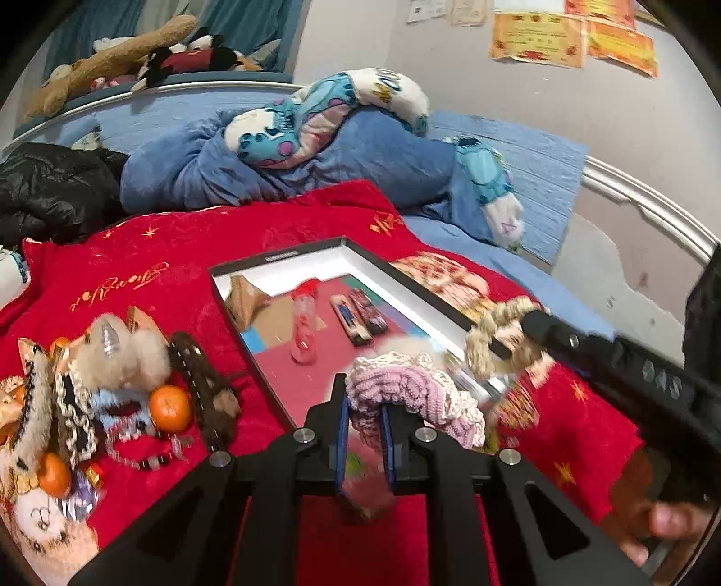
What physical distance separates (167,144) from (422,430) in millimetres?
788

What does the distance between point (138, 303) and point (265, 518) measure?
14.56 inches

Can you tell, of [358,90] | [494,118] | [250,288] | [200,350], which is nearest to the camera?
[200,350]

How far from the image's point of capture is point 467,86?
28.54 inches

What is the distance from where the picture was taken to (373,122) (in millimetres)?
569

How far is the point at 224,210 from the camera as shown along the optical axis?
0.516 metres

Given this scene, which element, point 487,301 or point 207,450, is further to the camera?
point 487,301

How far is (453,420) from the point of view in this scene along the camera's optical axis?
0.096m

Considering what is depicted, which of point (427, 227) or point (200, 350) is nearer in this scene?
point (200, 350)

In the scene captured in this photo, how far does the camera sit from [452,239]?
599 millimetres

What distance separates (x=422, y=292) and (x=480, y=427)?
0.240m

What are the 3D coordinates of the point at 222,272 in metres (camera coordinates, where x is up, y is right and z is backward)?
(0.047, -0.174, -0.313)

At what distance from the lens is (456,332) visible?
29.5 cm

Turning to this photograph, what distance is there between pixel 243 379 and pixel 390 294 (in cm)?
21.0

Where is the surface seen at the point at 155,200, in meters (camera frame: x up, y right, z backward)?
(0.274, -0.515, -0.509)

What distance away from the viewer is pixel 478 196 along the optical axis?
2.011ft

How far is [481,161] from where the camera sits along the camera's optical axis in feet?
1.991

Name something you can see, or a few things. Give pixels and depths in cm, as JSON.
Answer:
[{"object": "bed", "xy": [531, 158], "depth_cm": 63.8}]
